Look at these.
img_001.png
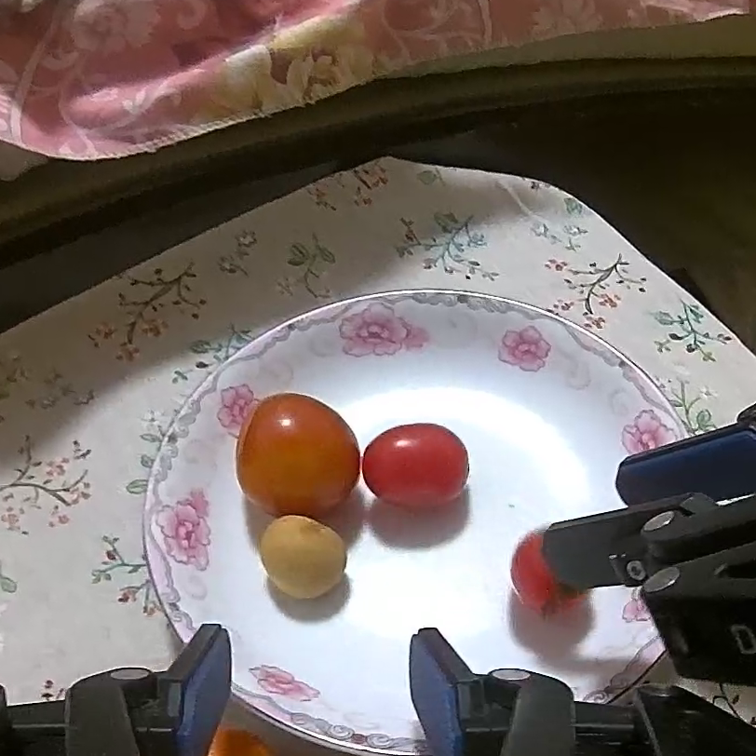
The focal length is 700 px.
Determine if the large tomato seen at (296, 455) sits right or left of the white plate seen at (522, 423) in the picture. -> Left.
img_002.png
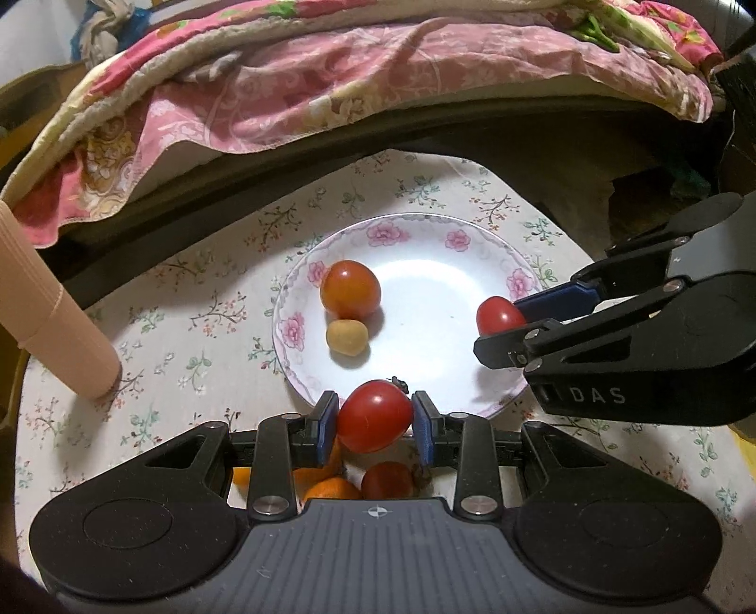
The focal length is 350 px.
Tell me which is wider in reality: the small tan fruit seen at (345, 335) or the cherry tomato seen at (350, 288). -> The cherry tomato.
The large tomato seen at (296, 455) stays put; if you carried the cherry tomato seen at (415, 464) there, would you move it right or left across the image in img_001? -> Left.
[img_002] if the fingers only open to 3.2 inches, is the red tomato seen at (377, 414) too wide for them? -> No.
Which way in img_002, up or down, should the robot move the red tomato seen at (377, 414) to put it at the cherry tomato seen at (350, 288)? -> Up.
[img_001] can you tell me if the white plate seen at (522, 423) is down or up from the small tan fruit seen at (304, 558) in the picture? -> Up.
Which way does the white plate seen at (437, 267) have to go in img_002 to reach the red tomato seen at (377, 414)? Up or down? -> Down.
